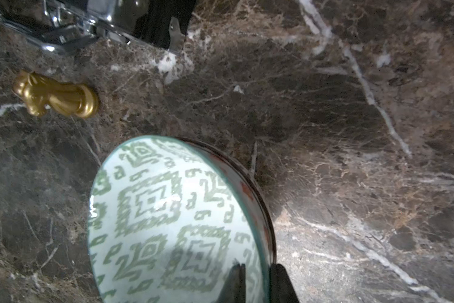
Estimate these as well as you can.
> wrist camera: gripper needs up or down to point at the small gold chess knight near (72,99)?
up
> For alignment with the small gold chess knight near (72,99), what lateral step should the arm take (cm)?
left by 16
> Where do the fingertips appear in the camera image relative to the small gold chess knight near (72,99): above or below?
below
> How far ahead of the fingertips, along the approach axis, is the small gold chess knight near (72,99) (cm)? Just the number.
11
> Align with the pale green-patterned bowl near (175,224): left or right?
left
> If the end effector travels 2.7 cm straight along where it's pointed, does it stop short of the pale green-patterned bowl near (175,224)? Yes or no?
yes
